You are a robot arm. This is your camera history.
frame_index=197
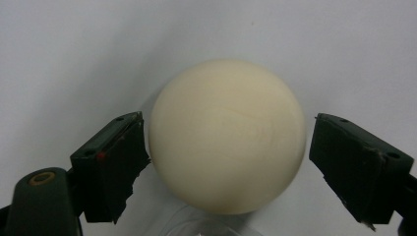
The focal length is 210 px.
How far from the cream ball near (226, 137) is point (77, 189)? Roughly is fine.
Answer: 50 millimeters
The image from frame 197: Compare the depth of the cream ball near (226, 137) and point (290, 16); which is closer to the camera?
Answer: the cream ball near (226, 137)
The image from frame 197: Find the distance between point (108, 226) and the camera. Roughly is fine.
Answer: 120 millimeters
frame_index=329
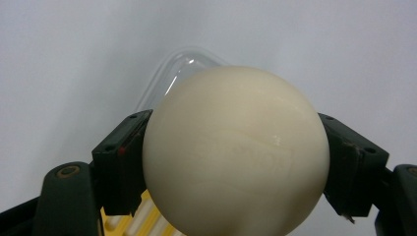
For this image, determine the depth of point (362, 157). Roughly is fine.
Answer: 65 millimeters
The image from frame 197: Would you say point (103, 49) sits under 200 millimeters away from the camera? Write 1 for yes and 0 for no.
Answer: 1
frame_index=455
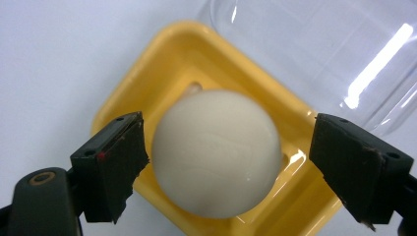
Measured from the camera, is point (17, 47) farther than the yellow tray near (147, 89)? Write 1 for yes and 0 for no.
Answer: 1
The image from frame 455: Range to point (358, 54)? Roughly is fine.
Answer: 134 millimeters
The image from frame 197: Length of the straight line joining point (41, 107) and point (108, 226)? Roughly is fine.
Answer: 80 millimeters
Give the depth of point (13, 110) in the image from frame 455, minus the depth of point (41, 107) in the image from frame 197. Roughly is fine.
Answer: 37 millimeters
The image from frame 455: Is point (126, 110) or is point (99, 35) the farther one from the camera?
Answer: point (99, 35)
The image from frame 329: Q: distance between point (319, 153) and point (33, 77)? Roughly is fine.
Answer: 227 millimeters
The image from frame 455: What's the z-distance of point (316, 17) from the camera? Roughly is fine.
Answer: 136 millimeters
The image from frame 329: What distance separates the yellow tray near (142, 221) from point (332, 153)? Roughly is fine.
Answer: 166 millimeters
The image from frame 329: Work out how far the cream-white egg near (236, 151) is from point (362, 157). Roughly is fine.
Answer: 39 millimeters
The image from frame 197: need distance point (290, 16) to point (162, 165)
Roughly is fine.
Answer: 107 millimeters
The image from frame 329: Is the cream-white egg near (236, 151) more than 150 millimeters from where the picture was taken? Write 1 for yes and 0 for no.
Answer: 0
